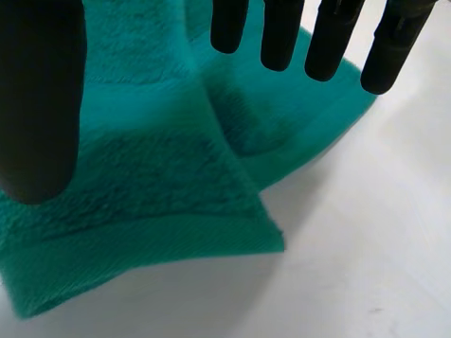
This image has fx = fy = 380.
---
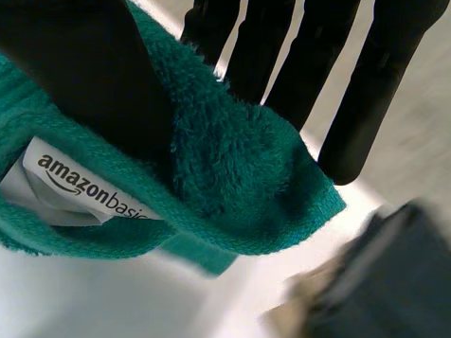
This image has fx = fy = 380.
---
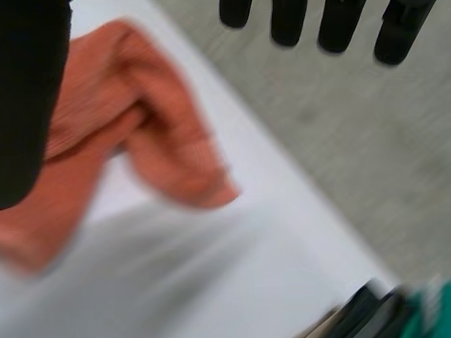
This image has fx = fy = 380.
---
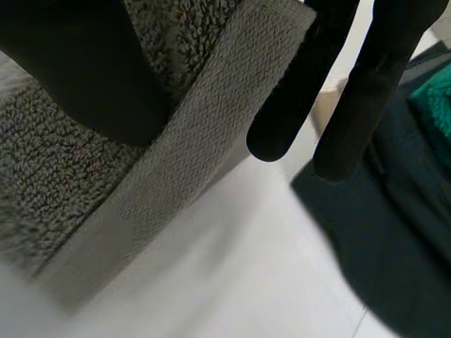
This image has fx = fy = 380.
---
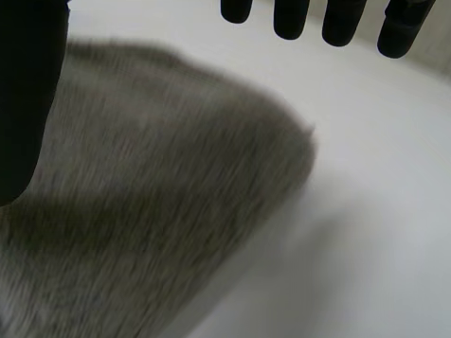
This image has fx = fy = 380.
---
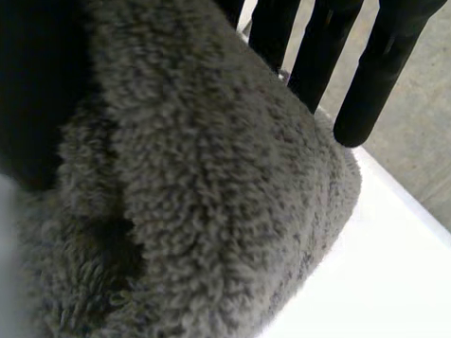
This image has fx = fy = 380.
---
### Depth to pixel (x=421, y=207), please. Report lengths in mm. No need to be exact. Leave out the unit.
597

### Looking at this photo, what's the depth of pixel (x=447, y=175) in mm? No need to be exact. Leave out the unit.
612

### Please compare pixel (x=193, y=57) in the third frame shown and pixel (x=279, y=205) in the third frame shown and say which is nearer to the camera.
pixel (x=279, y=205) in the third frame shown

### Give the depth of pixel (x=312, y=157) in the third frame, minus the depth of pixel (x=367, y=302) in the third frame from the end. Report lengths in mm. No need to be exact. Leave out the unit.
364

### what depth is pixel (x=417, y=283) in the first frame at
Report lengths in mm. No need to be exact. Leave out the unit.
193

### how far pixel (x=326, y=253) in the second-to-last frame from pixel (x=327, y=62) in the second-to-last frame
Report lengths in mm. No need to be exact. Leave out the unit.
415

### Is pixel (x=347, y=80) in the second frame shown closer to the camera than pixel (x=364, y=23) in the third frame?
No

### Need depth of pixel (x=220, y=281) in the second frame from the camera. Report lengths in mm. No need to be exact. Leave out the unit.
317

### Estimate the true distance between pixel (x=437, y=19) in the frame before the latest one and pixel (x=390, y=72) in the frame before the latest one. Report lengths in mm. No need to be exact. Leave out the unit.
109

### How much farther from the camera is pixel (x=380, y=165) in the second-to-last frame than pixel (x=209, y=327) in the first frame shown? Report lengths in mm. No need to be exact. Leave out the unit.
182

